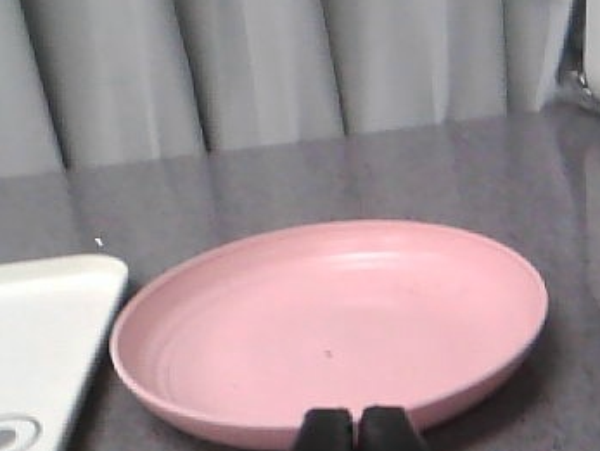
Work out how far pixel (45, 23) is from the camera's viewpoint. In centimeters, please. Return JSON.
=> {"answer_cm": 76.6}
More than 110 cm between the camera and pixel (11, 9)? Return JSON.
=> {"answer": false}
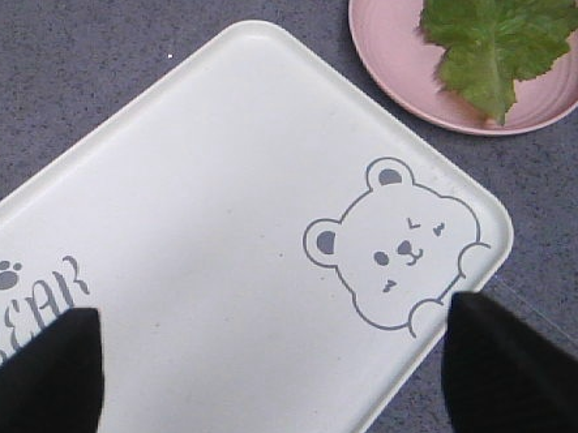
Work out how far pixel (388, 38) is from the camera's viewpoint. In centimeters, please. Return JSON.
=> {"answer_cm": 51.3}
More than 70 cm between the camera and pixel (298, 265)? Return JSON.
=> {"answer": false}
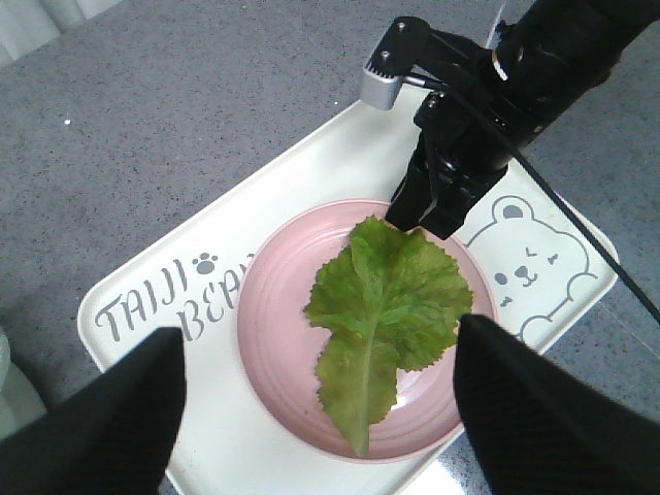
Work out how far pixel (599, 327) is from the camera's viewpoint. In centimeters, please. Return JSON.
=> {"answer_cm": 40.7}
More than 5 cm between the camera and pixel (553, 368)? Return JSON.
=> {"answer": true}
